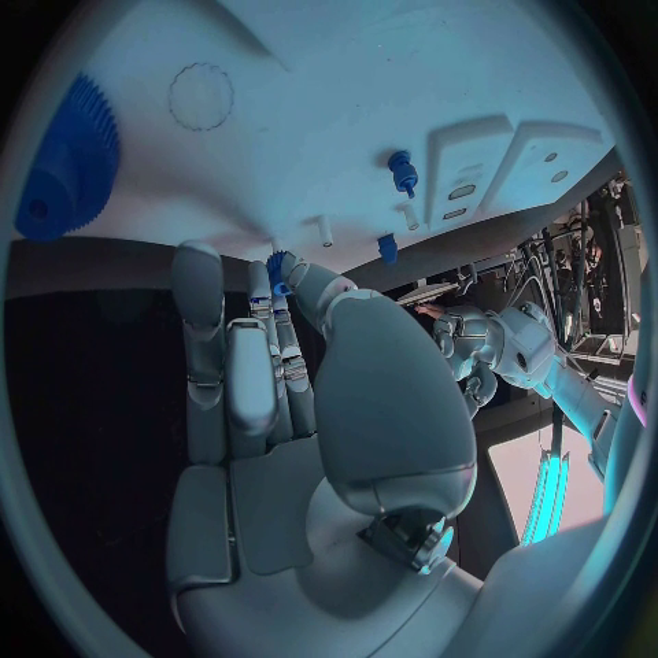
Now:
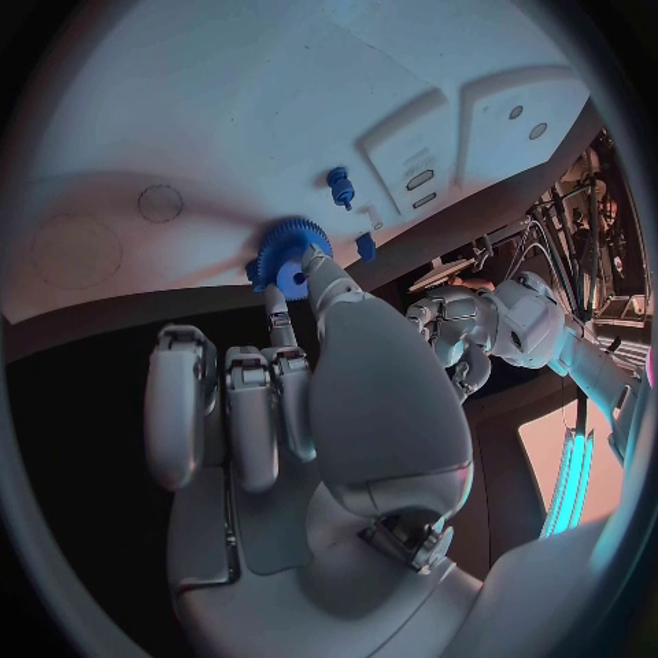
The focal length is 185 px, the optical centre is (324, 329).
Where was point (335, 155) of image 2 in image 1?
[406, 138]
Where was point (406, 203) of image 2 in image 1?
[440, 212]
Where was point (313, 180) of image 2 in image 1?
[377, 155]
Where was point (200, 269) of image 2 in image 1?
[212, 225]
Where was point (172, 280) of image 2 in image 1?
[172, 231]
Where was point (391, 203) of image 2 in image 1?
[424, 208]
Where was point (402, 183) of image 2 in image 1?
[448, 189]
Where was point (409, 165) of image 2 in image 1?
[461, 174]
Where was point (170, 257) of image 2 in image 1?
[181, 193]
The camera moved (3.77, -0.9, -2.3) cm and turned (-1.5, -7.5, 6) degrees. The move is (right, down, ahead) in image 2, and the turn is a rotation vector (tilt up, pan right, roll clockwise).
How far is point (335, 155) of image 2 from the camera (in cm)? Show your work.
In image 1: (406, 138)
Lens distortion: too large to triangulate
Estimated depth ≈ 8.5 cm
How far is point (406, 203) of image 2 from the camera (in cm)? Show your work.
In image 1: (440, 212)
Lens distortion: too large to triangulate
Estimated depth ≈ 14.2 cm
